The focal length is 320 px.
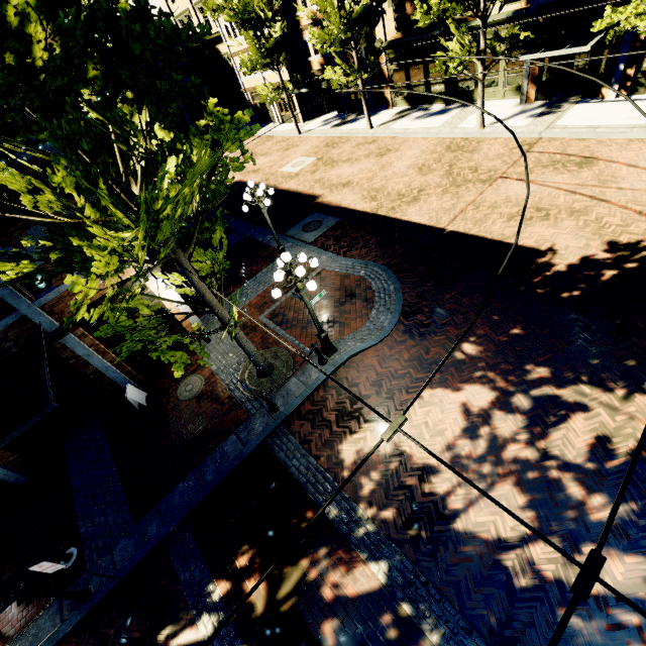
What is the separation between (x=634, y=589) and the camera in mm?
4961

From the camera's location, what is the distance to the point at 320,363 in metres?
9.59

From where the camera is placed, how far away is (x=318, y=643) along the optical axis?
5.63 meters

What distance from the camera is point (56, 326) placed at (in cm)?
897

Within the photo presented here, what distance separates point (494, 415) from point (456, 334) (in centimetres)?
253

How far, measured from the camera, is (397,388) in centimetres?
853

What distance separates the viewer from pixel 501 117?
1762 centimetres

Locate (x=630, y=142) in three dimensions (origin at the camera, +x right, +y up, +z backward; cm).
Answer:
(1218, 714, -1280)

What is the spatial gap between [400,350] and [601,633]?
245 inches

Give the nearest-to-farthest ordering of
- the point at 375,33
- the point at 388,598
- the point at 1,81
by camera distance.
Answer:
the point at 1,81, the point at 388,598, the point at 375,33

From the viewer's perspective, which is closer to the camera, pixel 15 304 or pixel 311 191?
pixel 15 304

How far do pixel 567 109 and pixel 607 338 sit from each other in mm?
14599

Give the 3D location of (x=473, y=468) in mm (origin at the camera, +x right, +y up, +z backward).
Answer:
(3141, -3036, -6723)

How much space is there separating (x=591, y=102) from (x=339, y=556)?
22.0m

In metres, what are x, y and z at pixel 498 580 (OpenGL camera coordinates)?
(2.97, -4.37, -5.48)

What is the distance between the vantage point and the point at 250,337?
1152 centimetres

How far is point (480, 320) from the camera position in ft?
30.2

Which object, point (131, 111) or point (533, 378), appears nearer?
point (131, 111)

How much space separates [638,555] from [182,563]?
8.60 meters

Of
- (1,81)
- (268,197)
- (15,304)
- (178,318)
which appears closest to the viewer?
(1,81)

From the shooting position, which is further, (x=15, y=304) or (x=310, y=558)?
(x=15, y=304)

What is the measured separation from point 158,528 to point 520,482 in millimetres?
8130

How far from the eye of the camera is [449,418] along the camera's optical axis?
24.9 ft
